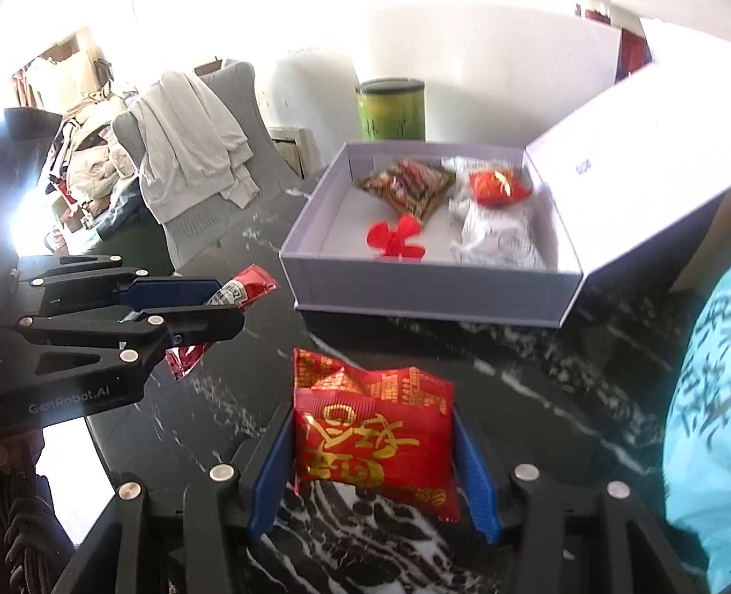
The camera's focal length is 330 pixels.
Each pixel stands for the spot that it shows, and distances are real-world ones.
The distance separating the spot at pixel x=218, y=329 and the spot at pixel x=295, y=548 is roughly 136 millimeters.
The 3D distance between the spot at pixel x=542, y=541 and the spot at pixel x=392, y=319 comes to 219 millimeters.
The distance between the lens and the spot at pixel x=139, y=217 is 799 millimeters.
The spot at pixel x=542, y=541 sits 44 millimeters from the camera.
Given the spot at pixel x=218, y=329 and the spot at pixel x=395, y=201, the farther one from the lens is the spot at pixel x=395, y=201.
